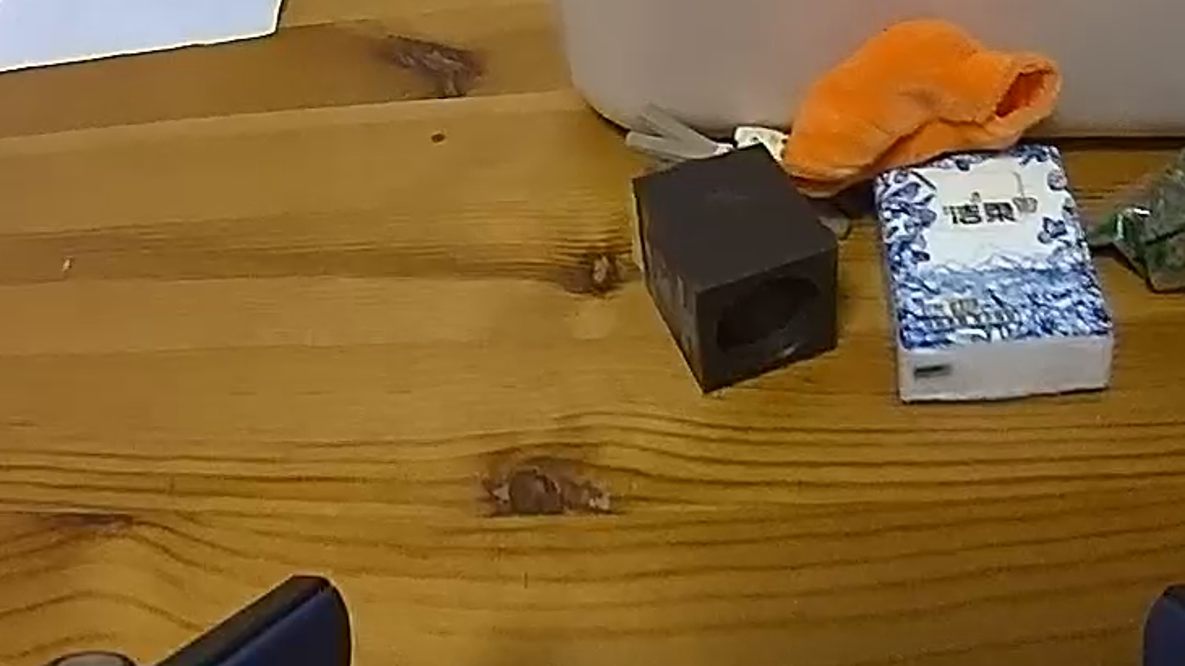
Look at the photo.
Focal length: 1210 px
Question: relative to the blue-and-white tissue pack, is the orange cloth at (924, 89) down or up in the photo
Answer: Up

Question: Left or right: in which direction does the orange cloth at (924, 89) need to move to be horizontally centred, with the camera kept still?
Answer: Left

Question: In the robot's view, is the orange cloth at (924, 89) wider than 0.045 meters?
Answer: No

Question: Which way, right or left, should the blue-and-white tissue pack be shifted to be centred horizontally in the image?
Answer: Left

